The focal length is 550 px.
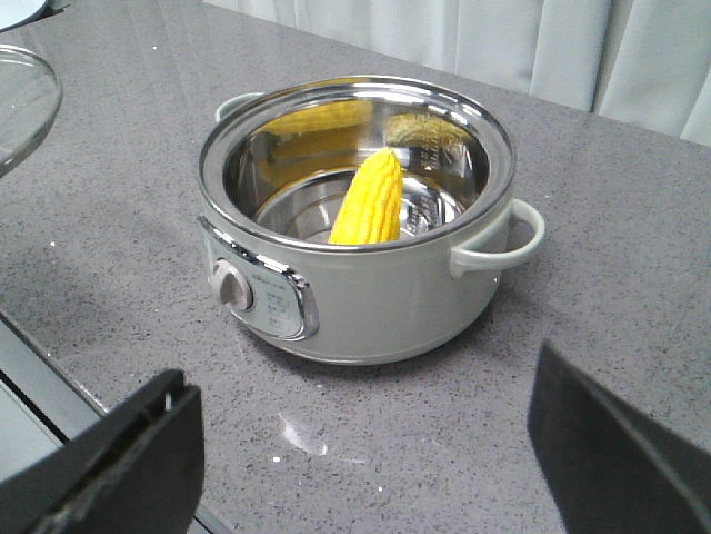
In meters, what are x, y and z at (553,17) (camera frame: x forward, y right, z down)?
(0.667, 0.244, -0.286)

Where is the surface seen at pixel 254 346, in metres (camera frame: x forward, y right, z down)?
(0.451, -0.080, 0.076)

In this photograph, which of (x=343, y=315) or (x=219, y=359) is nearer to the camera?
(x=343, y=315)

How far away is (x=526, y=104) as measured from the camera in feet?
2.408

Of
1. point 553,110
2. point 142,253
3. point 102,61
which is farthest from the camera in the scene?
point 102,61

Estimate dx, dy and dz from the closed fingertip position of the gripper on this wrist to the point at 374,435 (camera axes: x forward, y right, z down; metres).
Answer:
(0.271, 0.013, 0.096)

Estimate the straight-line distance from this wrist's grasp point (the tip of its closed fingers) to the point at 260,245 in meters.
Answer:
0.246

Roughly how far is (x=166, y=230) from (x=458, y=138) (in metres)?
0.309

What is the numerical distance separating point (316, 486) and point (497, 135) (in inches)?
11.19

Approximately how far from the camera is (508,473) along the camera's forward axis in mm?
365

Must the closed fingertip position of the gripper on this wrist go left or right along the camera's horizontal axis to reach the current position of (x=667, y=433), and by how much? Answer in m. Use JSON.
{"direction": "right", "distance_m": 0.045}

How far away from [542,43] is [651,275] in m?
0.348

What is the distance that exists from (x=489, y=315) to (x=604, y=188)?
235 millimetres

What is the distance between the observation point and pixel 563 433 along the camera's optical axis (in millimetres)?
99

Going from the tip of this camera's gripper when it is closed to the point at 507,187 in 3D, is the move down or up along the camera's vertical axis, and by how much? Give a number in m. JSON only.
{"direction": "up", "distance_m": 0.077}

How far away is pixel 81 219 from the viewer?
58.6 cm

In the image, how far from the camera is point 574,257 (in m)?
0.515

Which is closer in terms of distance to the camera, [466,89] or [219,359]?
[219,359]

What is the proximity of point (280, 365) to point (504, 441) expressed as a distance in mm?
176

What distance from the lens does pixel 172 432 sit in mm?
100

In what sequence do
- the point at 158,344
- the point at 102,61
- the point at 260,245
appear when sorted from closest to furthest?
the point at 260,245 → the point at 158,344 → the point at 102,61

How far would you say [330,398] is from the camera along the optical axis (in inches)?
16.19

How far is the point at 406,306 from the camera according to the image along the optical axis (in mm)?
366

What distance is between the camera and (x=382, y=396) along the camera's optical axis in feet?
1.346

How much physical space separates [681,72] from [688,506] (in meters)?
0.696

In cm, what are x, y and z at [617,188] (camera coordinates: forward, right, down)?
(59.1, 28.5, -7.0)

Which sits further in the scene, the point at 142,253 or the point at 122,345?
the point at 142,253
